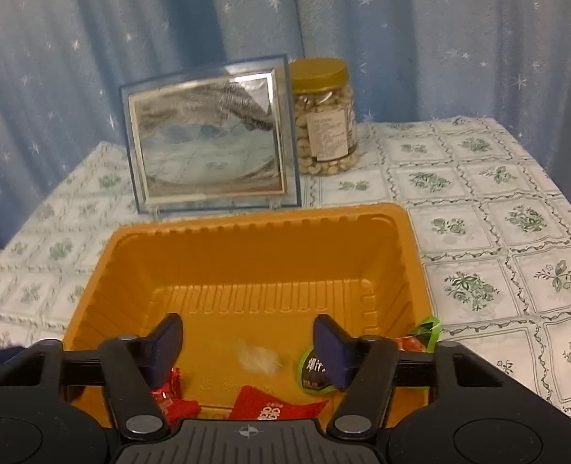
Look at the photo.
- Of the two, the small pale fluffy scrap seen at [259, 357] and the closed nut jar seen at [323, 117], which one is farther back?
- the closed nut jar
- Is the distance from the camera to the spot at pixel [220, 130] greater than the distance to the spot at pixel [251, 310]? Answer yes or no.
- yes
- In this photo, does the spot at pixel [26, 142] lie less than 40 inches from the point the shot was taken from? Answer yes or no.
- yes
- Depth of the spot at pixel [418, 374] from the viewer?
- 3.3 inches
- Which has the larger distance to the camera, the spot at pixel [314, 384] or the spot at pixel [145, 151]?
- the spot at pixel [145, 151]
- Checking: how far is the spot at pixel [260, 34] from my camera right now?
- 19.4 inches
